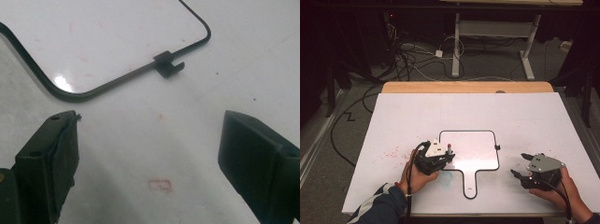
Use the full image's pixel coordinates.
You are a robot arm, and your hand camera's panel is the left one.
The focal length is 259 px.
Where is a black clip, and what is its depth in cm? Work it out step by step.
Pixel: (168, 63)
Opposite edges: (159, 54), (176, 73)
Size in pixels = sqrt((176 - 159)^2 + (73 - 54)^2) = 25 px
True size ≈ 1.8 cm
Distance = focal length * true size / size in pixels = 259 * 1.8 / 25 = 18.6 cm
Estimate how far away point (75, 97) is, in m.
0.152
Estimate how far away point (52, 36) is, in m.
0.170
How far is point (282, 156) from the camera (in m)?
0.071
